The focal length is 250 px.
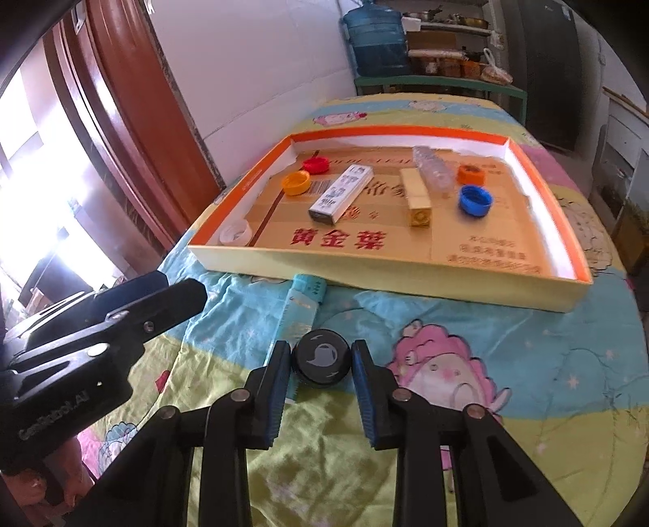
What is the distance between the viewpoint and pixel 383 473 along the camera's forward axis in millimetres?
92

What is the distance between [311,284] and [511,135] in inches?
17.14

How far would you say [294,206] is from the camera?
0.231 meters

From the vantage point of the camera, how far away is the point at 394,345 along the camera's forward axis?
0.434 feet

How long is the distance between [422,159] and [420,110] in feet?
1.015

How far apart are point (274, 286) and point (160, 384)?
0.119 metres

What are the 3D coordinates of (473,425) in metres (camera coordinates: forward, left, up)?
(0.058, -0.047, -0.044)

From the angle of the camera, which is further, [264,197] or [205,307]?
[264,197]

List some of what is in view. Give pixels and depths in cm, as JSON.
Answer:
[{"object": "small black round jar", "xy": [321, 357], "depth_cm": 11.1}, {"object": "tabletop", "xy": [507, 337], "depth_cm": 11.3}, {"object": "tray", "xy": [365, 266], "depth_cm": 13.9}]

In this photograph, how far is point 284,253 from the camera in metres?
0.151

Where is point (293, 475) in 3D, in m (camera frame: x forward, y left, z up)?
(0.099, 0.015, -0.099)

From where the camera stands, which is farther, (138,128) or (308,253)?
(138,128)

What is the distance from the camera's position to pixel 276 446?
11.1 cm

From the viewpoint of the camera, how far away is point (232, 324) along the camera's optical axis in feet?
0.551

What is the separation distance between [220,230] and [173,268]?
0.072 m

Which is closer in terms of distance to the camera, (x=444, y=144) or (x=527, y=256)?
(x=527, y=256)

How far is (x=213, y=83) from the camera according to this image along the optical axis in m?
0.266

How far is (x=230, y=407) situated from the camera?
0.070 m
